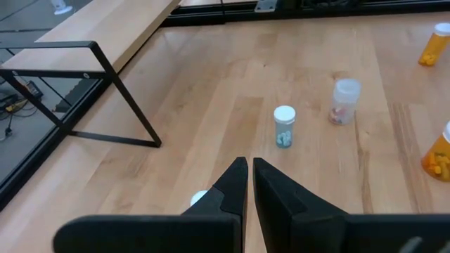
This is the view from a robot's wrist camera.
Measured horizontally, which is nearer the left border of the photo: the big orange bottle at (x=436, y=158) or the white cap at (x=285, y=112)? -> The white cap
Scanning this photo from top to bottom, which of the big orange bottle at (x=436, y=158) or the white cap at (x=285, y=112) do you reach last? -> The big orange bottle
Would the claim 'the big orange bottle at (x=436, y=158) sits to the left of the white cap at (x=285, y=112) from the camera's view' be accurate? -> No
After a quarter turn clockwise of the image, which of the big orange bottle at (x=436, y=158) or the white cap at (x=285, y=112) lies closer to the left edge? -> The big orange bottle
